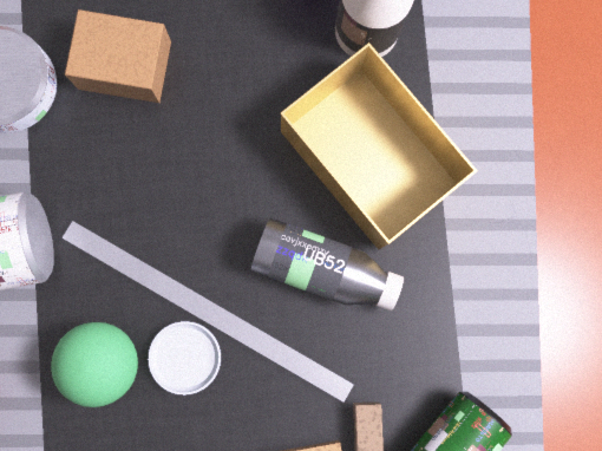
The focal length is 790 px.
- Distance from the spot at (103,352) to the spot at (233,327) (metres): 0.11
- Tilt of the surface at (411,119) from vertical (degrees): 1
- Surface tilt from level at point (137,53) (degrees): 0
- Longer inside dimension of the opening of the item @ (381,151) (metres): 0.13
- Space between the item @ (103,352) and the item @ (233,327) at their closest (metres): 0.04
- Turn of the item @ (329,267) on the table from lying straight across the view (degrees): 20
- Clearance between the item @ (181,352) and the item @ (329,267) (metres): 0.06
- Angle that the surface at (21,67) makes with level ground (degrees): 0
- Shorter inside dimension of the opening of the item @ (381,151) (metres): 0.09
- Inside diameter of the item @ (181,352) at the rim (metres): 0.06
